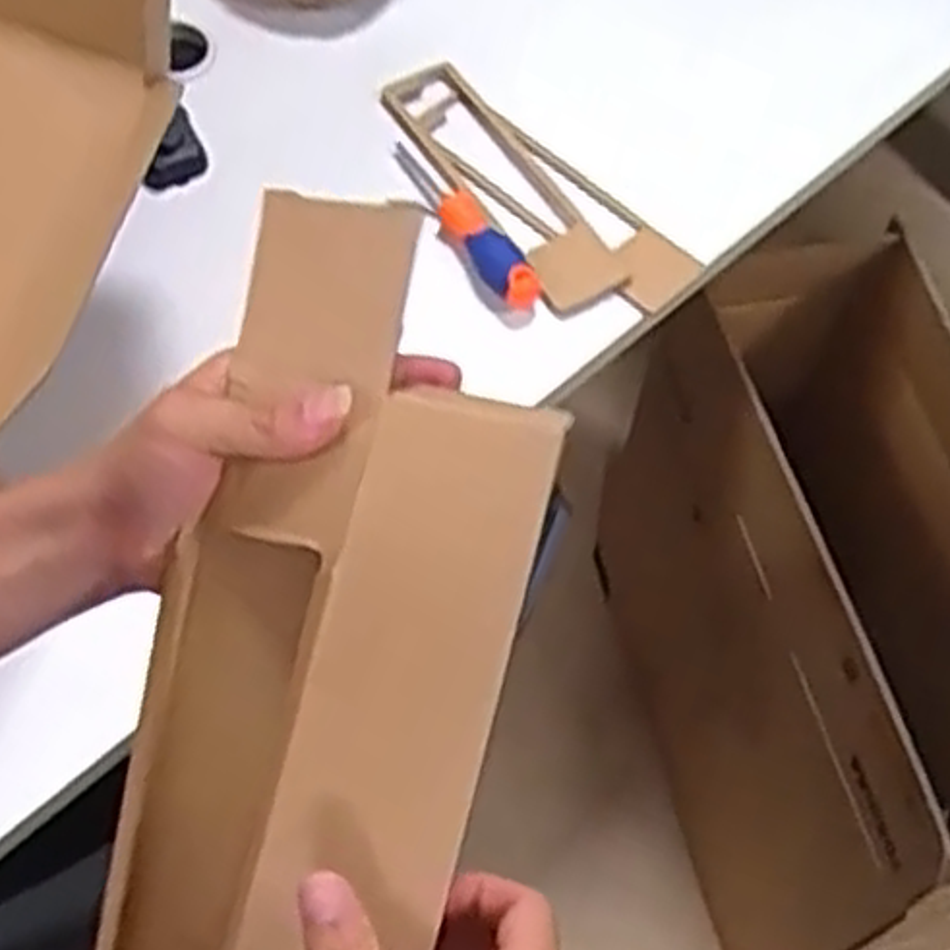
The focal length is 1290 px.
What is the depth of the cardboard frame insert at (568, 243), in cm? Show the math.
Opposite edges: (381, 92), (660, 315)
Actual size ≈ 27.4 cm
Size in pixels = √((660 - 381)² + (315 - 92)²) = 357 px
Depth = focal length × actual size / size in pixels = 1290 × 27.4 / 357 = 99.0 cm
